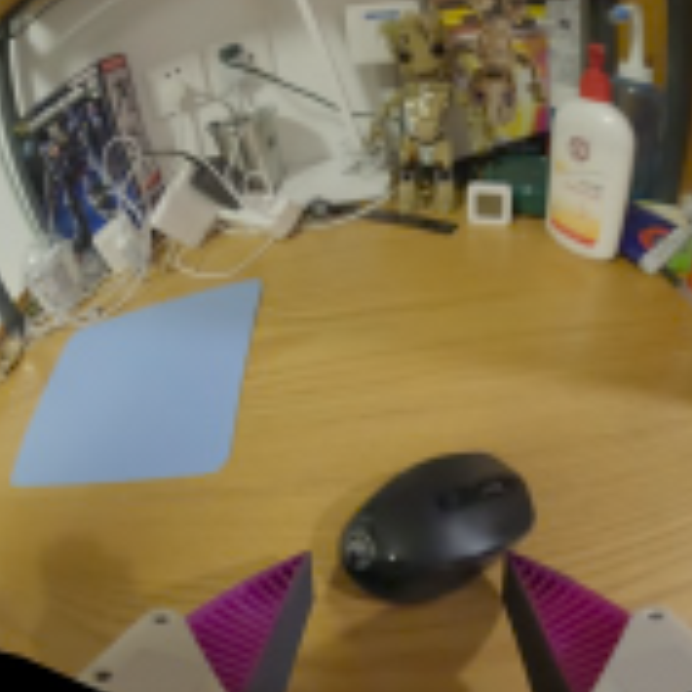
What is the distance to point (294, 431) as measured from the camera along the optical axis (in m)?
0.274

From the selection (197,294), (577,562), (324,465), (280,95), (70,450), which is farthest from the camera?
(280,95)

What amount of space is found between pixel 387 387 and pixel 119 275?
17.37 inches

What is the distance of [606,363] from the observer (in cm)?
25.8

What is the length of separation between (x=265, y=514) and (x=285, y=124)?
518mm

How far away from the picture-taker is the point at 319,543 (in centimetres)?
21.5

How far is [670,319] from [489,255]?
0.172 metres

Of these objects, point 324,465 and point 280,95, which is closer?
point 324,465

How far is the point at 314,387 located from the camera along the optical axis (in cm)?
29.8

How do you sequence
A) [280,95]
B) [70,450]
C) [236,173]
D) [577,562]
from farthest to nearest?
1. [280,95]
2. [236,173]
3. [70,450]
4. [577,562]

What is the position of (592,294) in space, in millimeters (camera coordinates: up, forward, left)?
(47, 309, -200)

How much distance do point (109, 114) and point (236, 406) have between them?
460 millimetres

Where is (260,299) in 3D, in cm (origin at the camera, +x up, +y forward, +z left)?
(4.4, 39.1, 8.0)

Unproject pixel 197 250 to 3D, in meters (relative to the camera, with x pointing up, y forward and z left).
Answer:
(0.122, 0.507, 0.189)

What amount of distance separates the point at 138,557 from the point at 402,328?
250 mm

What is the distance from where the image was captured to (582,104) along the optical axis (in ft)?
0.868

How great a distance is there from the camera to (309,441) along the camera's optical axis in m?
0.266

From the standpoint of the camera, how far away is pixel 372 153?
0.501m

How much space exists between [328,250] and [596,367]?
0.278 meters

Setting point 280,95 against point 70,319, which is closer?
point 70,319

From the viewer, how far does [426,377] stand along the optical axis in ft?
0.927

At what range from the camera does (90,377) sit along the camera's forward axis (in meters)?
0.372
